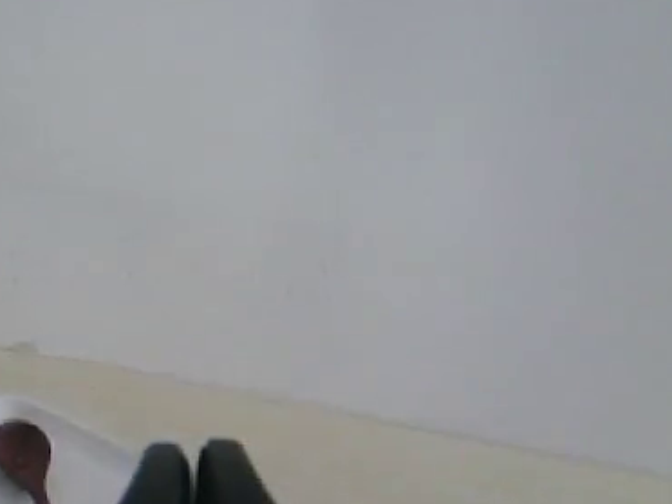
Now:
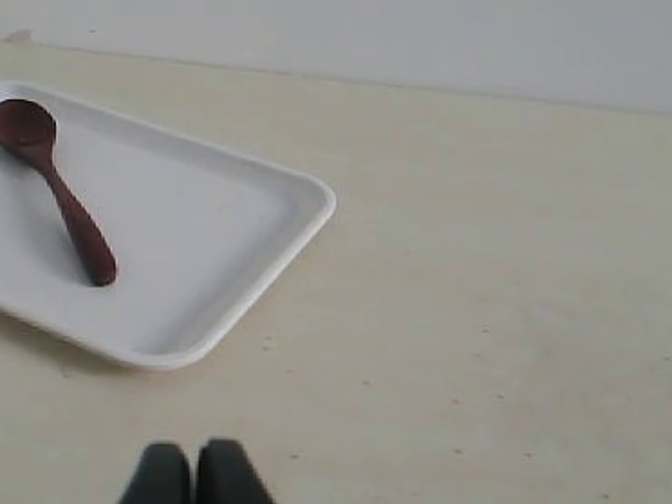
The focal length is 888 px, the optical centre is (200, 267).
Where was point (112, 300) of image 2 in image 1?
out of view
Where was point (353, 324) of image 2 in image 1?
out of view
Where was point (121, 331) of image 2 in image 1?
out of view
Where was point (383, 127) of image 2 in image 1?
[345, 462]
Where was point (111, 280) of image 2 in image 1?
out of view
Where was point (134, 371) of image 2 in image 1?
out of view
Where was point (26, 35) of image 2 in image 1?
[30, 347]
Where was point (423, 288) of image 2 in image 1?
out of view
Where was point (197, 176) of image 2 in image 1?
out of view
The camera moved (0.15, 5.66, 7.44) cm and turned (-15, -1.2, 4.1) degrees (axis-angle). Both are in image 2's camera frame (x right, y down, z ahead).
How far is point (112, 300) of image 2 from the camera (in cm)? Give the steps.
Same point in image 1: out of view, so can't triangulate
Depth by eye ≈ 43.2 cm
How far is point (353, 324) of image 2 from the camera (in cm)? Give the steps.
Same point in image 1: out of view, so can't triangulate
Depth by eye ≈ 43.2 cm
